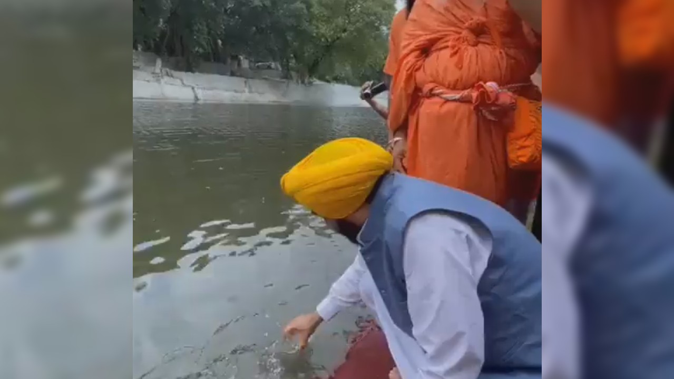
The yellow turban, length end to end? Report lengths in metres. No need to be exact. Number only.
0.3
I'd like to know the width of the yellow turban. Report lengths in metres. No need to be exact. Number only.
0.2
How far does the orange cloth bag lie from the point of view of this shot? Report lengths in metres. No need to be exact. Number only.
2.9
